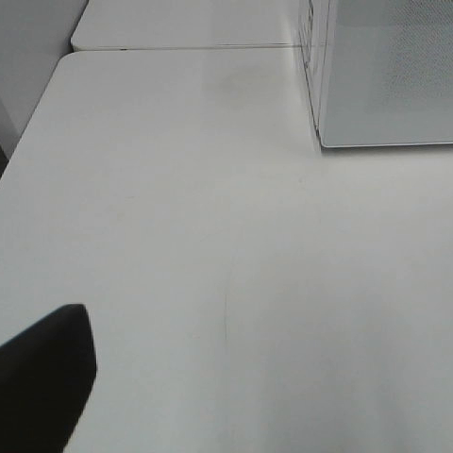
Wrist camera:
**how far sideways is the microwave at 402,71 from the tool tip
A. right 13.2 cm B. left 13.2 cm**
A

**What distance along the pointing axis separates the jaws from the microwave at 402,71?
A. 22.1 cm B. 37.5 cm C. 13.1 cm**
B

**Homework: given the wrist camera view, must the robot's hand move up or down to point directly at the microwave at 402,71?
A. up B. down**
A

